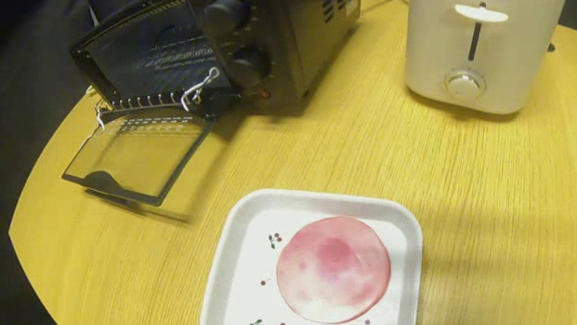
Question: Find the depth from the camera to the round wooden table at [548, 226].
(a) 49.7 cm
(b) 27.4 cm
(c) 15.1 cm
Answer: (c) 15.1 cm

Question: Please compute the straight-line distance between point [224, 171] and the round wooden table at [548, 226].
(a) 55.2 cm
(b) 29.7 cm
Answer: (b) 29.7 cm

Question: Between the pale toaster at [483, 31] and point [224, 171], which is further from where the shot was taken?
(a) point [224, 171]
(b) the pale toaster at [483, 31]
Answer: (a) point [224, 171]

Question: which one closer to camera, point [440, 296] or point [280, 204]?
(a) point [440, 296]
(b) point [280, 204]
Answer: (a) point [440, 296]

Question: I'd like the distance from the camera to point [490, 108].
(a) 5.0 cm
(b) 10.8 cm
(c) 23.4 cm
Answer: (c) 23.4 cm

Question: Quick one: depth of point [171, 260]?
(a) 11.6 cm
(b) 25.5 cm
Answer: (b) 25.5 cm

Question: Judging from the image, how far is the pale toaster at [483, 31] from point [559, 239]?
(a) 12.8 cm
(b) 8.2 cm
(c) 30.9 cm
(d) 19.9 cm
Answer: (d) 19.9 cm

